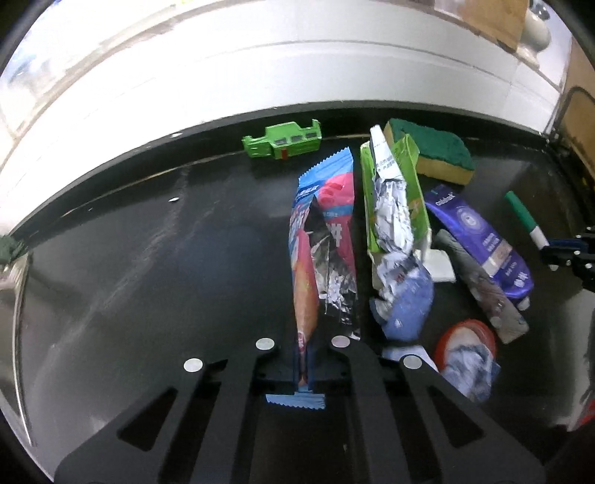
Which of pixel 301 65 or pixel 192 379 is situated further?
pixel 301 65

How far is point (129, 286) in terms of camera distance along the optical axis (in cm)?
17.2

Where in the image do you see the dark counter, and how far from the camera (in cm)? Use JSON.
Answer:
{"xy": [148, 260], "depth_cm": 18.6}

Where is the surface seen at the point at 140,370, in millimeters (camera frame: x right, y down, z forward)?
(-133, 108, 137)

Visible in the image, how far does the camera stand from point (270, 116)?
0.783 ft

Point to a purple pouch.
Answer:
[483, 242]

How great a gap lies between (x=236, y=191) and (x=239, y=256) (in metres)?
0.075

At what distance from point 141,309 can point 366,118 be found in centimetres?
33.4

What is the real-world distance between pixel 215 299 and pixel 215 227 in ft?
0.230

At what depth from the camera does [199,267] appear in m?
0.187

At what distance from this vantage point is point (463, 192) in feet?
0.697

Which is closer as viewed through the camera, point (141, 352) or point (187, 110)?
point (141, 352)

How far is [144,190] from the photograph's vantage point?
0.229 metres

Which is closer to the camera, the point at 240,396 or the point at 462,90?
the point at 240,396

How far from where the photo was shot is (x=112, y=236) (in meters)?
0.195

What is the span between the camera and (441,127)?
0.262 metres

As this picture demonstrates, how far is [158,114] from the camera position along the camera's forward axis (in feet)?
0.727

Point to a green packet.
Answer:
(413, 185)

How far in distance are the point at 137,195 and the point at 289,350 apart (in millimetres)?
258

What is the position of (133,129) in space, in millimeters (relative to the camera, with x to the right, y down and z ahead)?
(-223, -156, 223)
